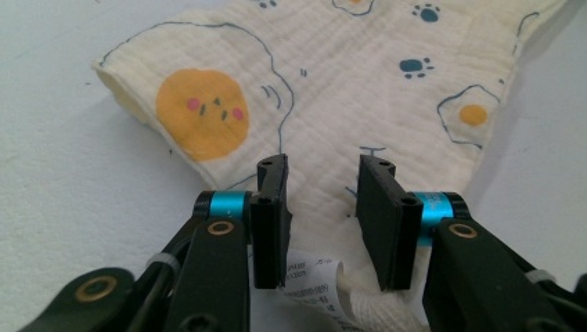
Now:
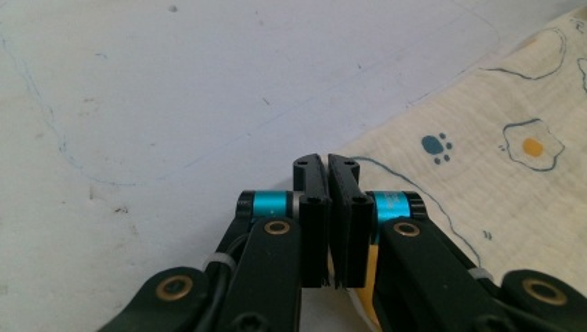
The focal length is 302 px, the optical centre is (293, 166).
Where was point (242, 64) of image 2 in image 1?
out of view
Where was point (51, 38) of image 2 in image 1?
out of view
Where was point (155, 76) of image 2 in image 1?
out of view
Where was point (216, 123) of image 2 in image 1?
[50, 23]
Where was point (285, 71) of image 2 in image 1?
out of view
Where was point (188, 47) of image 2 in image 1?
out of view
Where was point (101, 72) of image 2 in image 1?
out of view
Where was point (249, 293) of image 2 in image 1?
on the gripper
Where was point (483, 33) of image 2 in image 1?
out of view
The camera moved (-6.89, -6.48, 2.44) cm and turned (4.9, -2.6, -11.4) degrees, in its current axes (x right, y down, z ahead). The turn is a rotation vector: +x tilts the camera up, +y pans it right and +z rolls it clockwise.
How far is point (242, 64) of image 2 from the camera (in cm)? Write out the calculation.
In image 1: out of view, so can't triangulate
Depth by eye ≈ 17.3 cm
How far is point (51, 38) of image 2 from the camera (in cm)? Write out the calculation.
In image 1: out of view, so can't triangulate
Depth by eye ≈ 16.9 cm
